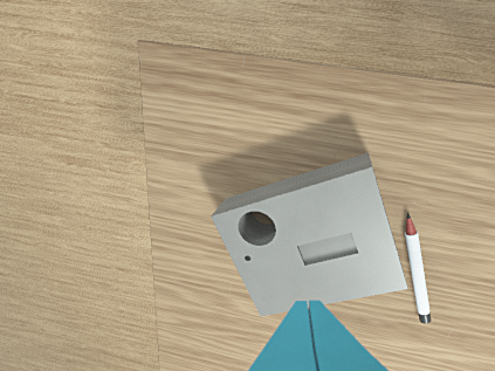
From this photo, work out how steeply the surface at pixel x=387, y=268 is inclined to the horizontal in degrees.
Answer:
0
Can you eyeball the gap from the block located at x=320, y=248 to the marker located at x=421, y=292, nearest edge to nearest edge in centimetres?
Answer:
0.9
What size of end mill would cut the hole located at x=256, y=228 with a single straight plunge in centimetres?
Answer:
4.0
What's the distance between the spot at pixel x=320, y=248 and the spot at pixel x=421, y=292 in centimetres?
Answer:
13.6
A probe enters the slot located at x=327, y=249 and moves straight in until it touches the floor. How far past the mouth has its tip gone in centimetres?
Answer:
0.5
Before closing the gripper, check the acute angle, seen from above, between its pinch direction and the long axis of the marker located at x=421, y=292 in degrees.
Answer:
74
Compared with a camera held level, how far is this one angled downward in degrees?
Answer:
64
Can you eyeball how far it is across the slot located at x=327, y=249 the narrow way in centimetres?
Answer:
2.4
